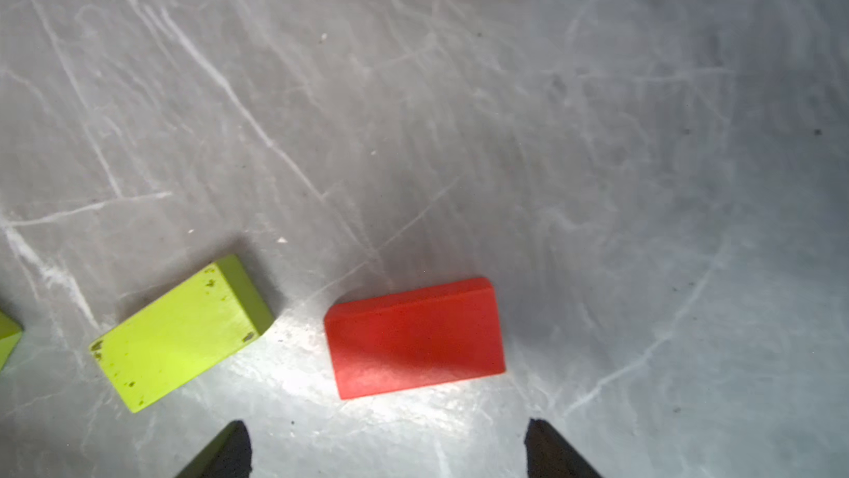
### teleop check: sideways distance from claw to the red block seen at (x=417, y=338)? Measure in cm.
1.2cm to the right

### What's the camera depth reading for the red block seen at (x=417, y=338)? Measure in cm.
12.1cm

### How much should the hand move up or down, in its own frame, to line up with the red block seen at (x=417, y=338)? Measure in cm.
0.5cm up

